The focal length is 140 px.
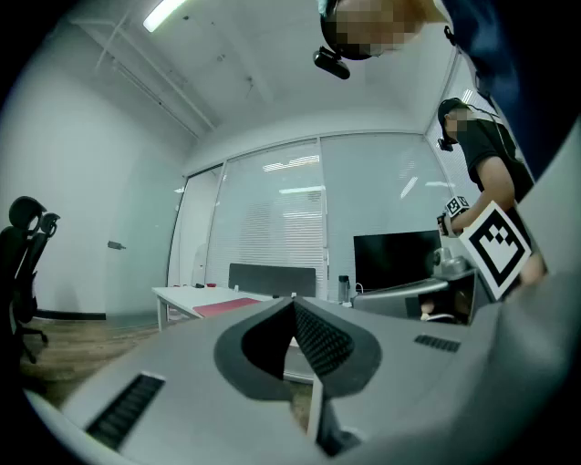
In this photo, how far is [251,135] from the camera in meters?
1.655

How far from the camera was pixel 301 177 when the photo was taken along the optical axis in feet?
4.219

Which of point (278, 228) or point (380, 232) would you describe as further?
point (278, 228)

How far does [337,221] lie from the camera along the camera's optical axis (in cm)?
107.4

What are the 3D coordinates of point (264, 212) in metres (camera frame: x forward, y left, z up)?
(1.297, 0.245, 0.189)

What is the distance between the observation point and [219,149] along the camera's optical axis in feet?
5.831

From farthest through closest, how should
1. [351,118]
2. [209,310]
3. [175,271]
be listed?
1. [175,271]
2. [351,118]
3. [209,310]

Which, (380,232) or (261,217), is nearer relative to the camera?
(380,232)

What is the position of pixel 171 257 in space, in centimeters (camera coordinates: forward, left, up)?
(165.2, 175.6, -37.5)

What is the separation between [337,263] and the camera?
997mm

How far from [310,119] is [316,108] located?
0.907 feet

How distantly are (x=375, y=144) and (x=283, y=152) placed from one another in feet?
3.312

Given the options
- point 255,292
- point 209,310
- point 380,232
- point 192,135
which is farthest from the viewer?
point 192,135

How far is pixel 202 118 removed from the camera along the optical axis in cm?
182.7

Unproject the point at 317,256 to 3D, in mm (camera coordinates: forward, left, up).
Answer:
(1053, -214, -190)

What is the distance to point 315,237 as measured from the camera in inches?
43.31

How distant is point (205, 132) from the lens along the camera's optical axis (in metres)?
2.140

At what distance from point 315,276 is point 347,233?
0.417 m

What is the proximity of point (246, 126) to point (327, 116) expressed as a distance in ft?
4.015

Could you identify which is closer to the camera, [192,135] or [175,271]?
[175,271]

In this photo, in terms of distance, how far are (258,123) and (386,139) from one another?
5.661 ft

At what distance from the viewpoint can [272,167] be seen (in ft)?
4.683

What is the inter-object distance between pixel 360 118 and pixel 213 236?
7.214 feet
